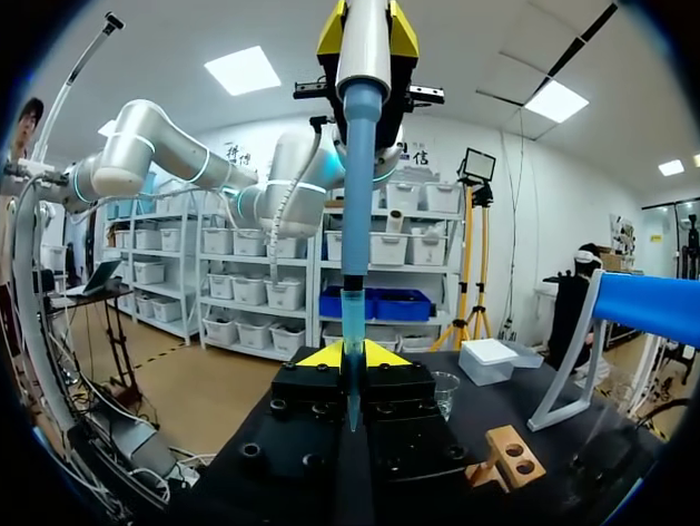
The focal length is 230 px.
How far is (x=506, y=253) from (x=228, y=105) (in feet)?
11.62

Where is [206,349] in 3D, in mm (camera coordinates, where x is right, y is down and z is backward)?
(-1455, 881, -1942)

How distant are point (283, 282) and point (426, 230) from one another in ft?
3.92

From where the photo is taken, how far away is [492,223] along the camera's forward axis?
7.058 feet

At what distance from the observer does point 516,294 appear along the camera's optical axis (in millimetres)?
2150

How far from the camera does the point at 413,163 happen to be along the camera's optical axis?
2221 mm

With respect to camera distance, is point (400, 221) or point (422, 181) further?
point (422, 181)

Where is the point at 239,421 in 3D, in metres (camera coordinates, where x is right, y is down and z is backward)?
(-0.672, 0.965, -1.068)

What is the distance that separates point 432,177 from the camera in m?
2.19

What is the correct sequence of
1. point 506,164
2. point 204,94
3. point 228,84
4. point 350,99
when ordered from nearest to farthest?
point 350,99, point 228,84, point 204,94, point 506,164

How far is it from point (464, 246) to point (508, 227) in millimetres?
1055

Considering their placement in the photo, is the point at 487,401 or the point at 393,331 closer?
the point at 487,401

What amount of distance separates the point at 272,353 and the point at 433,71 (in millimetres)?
2877

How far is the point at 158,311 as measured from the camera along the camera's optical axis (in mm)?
2065

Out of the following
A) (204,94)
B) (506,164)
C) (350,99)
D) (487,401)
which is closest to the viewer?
(350,99)

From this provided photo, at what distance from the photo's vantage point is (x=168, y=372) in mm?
1347

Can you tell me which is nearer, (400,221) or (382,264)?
(400,221)

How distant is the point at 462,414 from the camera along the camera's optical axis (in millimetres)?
324

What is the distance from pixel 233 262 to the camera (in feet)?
7.87

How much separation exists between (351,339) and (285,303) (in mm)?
1845

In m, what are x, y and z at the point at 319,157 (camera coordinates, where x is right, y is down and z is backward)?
(-0.047, -0.163, -0.338)

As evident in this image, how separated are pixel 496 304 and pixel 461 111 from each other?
7.070ft

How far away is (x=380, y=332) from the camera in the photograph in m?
2.00
